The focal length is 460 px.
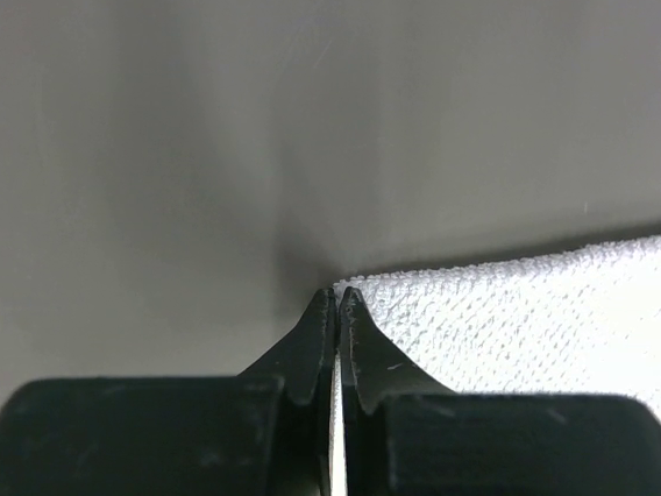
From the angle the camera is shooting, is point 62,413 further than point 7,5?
No

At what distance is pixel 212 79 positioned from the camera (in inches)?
4.59

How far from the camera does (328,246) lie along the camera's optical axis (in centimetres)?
14.4

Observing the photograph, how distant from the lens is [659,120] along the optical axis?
6.07 inches

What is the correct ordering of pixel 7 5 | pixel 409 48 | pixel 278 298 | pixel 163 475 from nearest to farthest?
pixel 163 475, pixel 7 5, pixel 409 48, pixel 278 298

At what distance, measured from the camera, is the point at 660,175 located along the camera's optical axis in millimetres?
164

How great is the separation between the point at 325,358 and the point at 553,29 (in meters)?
0.12

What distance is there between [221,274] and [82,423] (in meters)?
0.11

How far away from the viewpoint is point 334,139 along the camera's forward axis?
13.0 centimetres

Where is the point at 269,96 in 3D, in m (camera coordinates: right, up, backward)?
(-0.016, 0.041, -0.122)

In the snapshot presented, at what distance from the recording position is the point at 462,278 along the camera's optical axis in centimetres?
15.7

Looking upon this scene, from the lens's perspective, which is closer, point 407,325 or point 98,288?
point 98,288

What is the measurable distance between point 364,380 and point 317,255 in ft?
0.23

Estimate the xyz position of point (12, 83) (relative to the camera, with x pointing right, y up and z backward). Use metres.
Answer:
(-0.075, 0.039, -0.107)

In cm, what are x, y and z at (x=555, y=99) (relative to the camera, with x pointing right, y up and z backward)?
(7.1, 4.7, -14.2)

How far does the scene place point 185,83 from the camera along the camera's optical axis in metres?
0.12

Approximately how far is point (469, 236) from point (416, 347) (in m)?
0.04

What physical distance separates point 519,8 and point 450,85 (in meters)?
0.03

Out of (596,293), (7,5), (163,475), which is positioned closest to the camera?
(163,475)

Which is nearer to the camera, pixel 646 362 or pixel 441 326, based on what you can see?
pixel 441 326

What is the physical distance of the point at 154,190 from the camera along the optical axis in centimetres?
12.4

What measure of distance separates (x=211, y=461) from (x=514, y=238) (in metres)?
0.15

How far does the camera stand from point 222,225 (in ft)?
0.44
